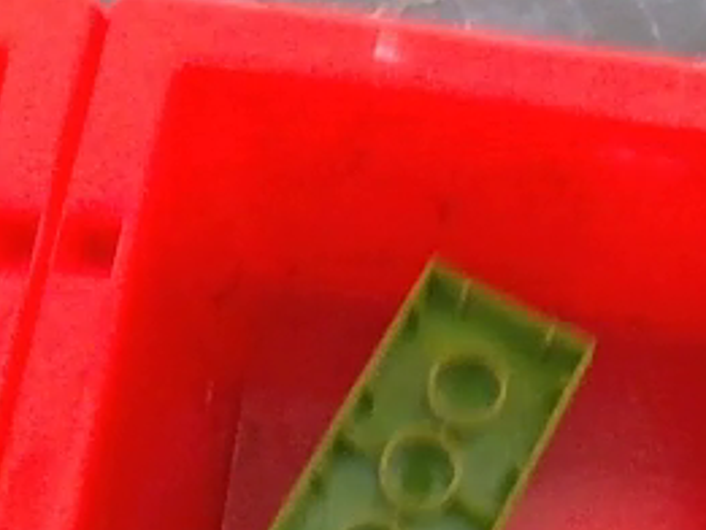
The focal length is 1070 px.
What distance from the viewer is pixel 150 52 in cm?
13.3

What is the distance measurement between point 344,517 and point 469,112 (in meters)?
0.058

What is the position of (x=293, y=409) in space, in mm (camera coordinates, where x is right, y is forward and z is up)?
(-10, 195, -26)

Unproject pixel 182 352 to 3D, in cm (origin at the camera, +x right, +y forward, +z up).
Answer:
(-2.3, 14.9, -1.2)

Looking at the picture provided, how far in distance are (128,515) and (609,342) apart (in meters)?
0.099

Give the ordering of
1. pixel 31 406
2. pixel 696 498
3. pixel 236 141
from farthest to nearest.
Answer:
pixel 696 498, pixel 236 141, pixel 31 406

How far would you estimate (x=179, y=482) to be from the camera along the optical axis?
15.5 centimetres

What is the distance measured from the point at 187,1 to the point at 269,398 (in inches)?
3.26

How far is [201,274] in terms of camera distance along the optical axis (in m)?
0.154

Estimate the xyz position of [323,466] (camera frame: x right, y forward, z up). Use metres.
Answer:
(-0.004, 0.149, -0.028)

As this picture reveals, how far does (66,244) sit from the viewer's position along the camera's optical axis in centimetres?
12.5

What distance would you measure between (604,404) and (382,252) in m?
0.054

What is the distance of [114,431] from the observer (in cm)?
12.3

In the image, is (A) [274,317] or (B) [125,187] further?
(A) [274,317]

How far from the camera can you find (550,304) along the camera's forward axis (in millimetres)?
180

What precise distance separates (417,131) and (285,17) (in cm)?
2.1

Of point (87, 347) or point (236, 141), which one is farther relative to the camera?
point (236, 141)

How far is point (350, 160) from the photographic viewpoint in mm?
146

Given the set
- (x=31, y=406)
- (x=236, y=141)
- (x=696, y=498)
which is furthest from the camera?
(x=696, y=498)

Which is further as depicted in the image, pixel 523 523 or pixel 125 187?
pixel 523 523

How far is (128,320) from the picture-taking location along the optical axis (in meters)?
0.124

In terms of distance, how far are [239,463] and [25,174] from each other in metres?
0.081

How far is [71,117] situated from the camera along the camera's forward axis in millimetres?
131
